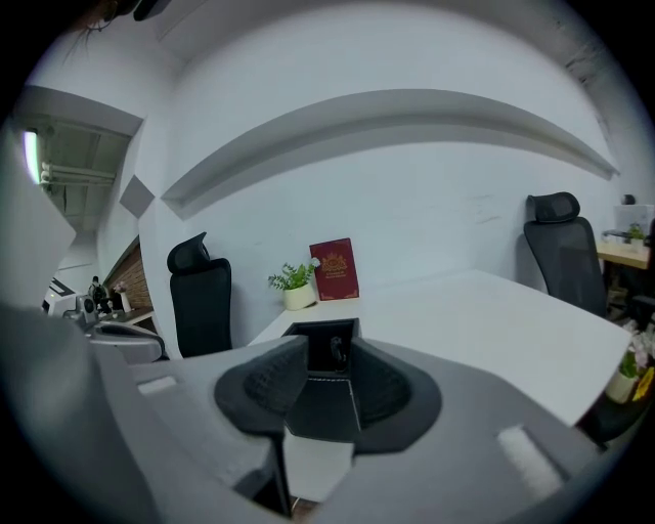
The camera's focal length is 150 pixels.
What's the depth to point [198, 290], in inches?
about 23.3 inches

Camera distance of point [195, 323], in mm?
about 580 millimeters

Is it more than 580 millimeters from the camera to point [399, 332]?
no

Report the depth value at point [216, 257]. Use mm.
about 744 millimeters

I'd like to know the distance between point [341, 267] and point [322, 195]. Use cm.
about 30.3 centimeters

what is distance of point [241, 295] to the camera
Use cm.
about 74.0 centimeters

